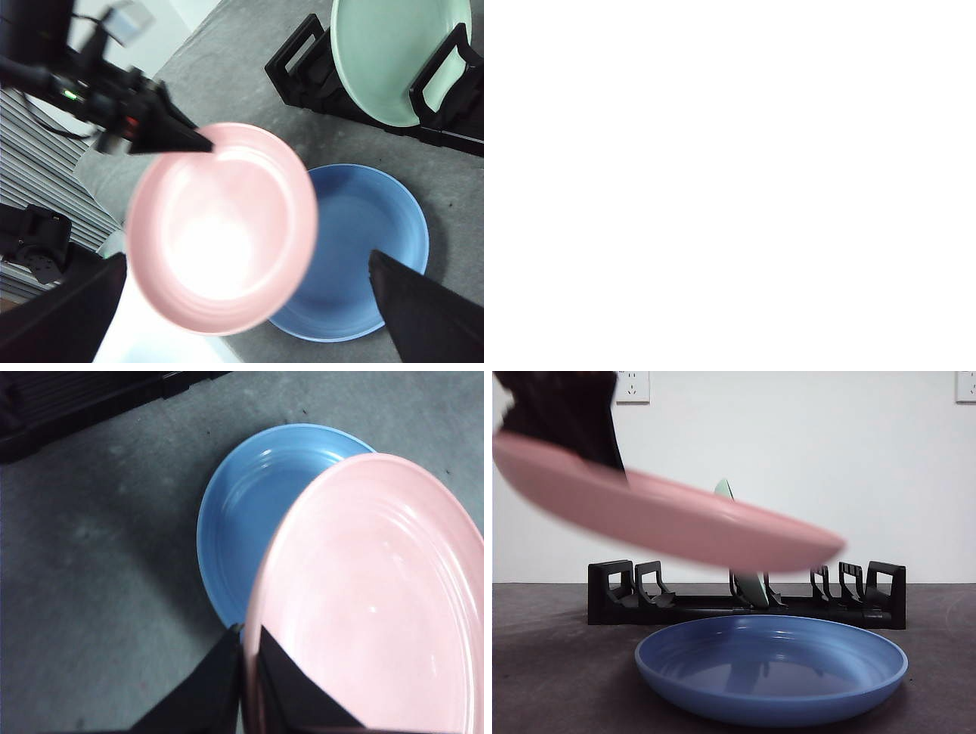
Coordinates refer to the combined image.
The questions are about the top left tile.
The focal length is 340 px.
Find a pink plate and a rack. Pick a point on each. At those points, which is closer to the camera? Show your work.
Pink plate: at (219, 226), depth ≈ 33.7 cm
Rack: at (303, 68), depth ≈ 48.7 cm
Comparison: 33.7 < 48.7
Closer: pink plate
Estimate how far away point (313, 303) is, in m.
0.352
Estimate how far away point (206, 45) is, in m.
0.845
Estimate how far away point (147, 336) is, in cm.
45.3
